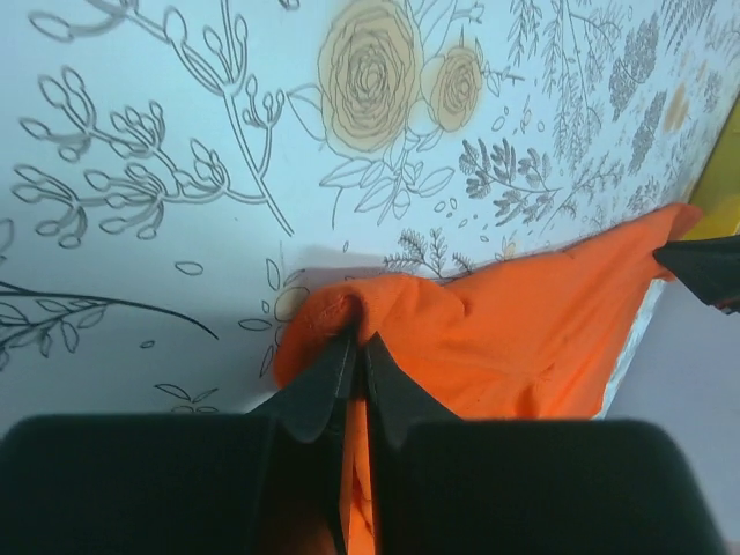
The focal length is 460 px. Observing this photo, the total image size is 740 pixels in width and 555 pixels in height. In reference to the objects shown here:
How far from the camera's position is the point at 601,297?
37.0 centimetres

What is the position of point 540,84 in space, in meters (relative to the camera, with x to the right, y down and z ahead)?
(0.075, -0.082, 0.188)

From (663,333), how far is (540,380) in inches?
26.46

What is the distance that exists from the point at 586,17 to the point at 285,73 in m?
0.17

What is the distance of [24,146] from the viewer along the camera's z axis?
72mm

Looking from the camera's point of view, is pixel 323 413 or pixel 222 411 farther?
pixel 222 411

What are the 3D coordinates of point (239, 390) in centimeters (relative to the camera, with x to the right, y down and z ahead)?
(-3.4, 3.1, 12.8)

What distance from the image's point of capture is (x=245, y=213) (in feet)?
0.35

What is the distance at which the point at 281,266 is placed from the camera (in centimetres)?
12.2

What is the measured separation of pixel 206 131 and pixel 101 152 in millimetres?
21

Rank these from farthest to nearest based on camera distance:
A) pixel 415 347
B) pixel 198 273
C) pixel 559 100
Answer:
pixel 559 100 → pixel 415 347 → pixel 198 273

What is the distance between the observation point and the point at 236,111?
96mm

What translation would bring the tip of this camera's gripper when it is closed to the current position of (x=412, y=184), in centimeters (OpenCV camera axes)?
(1.8, -5.0, 0.1)

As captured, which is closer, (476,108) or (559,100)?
(476,108)

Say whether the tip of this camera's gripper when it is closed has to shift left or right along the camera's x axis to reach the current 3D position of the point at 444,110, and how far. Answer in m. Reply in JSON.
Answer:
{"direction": "right", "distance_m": 0.029}

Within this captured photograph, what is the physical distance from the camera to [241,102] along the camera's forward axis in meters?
0.10

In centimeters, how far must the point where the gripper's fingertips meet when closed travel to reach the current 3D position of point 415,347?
3.7

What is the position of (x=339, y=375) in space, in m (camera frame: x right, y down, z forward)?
(-0.005, 0.021, 0.100)

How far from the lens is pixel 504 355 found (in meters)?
0.25

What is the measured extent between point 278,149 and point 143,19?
3.8cm

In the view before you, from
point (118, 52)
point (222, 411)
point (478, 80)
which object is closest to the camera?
point (118, 52)

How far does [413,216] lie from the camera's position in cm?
15.8

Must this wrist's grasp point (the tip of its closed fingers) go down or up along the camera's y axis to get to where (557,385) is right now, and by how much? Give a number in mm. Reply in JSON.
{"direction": "down", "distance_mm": 65}

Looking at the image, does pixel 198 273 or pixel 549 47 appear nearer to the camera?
pixel 198 273

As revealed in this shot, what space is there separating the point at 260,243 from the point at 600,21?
0.20 meters

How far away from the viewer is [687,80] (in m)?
0.36
